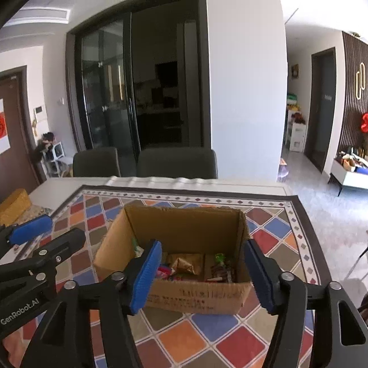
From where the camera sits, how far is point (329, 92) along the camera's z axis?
1.75 meters

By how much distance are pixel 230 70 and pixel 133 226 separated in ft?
4.13

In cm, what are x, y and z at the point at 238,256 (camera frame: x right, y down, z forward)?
(10.3, 13.9, 30.6)

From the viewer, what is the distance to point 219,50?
100.2 centimetres

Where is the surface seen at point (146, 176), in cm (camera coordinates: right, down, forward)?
(-17.5, -3.4, 80.3)

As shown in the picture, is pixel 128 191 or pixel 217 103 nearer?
pixel 128 191

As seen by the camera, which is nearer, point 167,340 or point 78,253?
point 167,340

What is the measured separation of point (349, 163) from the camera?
1397mm

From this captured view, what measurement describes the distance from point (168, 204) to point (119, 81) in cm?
149.4

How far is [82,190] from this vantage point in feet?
2.48

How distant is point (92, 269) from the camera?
36.7 cm

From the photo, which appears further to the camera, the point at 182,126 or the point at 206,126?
the point at 182,126

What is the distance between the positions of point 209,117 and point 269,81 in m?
0.56

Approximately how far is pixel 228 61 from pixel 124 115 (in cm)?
108.7

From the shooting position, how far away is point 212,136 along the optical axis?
1.37m

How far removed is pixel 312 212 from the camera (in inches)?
57.13

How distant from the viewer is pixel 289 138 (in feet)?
10.01
